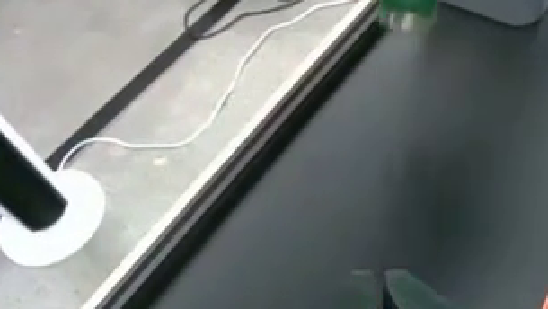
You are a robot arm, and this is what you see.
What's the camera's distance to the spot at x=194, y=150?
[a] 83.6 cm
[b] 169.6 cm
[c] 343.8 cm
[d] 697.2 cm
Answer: b
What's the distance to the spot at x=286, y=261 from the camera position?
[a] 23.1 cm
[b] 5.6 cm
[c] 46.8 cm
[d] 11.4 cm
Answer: c
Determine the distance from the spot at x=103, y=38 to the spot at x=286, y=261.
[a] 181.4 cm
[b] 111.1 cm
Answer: a
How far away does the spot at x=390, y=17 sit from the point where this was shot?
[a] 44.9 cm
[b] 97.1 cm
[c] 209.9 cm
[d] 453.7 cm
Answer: a
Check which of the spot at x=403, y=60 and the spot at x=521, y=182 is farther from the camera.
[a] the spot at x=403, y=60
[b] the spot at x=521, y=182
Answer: a
